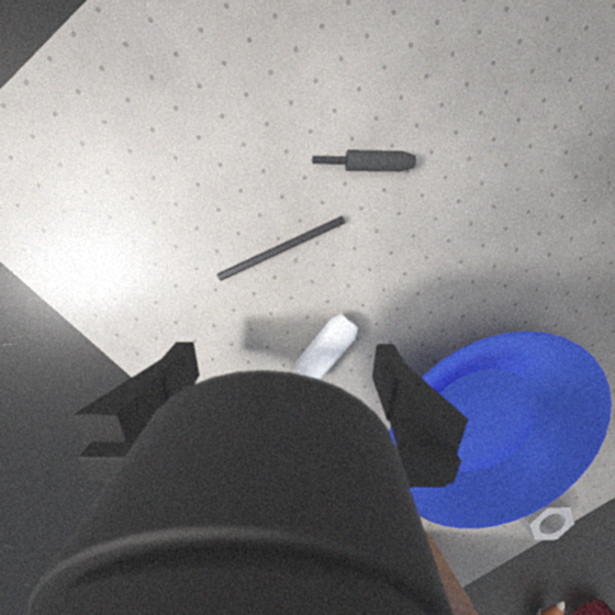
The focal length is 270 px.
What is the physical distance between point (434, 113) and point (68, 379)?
25.6 cm

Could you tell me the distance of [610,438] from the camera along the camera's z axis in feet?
0.68

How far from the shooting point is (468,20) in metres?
0.13

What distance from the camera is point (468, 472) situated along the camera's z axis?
0.657 ft

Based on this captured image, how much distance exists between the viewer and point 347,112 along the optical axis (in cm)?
13.7

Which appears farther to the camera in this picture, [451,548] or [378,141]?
[451,548]

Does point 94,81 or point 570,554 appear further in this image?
point 570,554

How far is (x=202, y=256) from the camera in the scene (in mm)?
149

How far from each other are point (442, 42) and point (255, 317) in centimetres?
17.0

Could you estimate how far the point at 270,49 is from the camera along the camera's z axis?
127mm

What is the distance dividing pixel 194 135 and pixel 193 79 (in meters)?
0.02

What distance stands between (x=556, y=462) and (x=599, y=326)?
100mm

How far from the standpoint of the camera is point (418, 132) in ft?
0.46

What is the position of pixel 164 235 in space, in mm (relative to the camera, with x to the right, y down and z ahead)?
(-77, -39, 145)

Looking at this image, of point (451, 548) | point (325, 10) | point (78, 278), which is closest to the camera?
point (325, 10)

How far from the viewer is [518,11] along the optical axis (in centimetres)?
13.1

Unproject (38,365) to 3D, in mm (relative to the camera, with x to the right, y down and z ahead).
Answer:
(-159, 34, 159)
